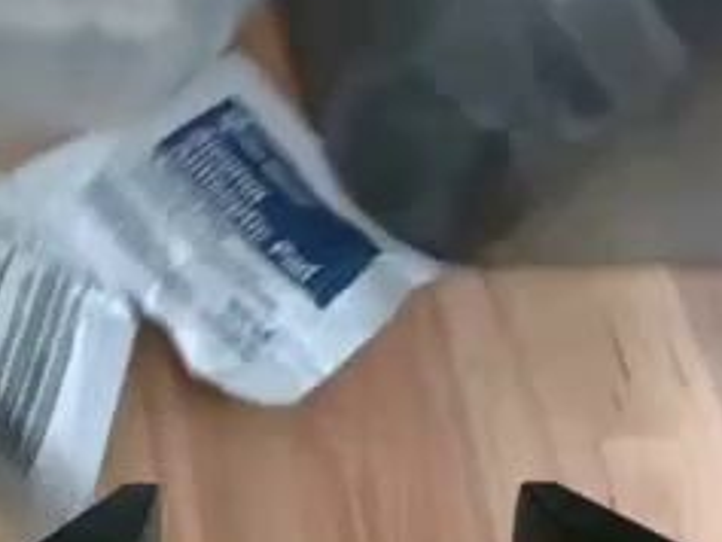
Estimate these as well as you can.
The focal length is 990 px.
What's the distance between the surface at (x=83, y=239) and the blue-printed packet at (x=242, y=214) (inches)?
1.0 in
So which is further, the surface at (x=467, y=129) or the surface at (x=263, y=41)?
the surface at (x=263, y=41)
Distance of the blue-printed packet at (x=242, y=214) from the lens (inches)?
6.1 in
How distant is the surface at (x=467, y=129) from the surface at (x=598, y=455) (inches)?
2.4 in
